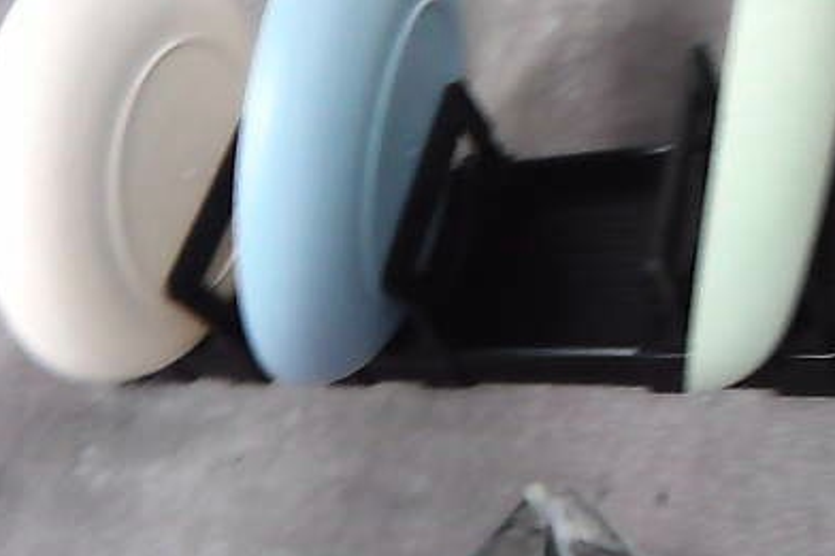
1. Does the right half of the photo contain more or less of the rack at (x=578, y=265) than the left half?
more
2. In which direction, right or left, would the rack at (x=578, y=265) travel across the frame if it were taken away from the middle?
right
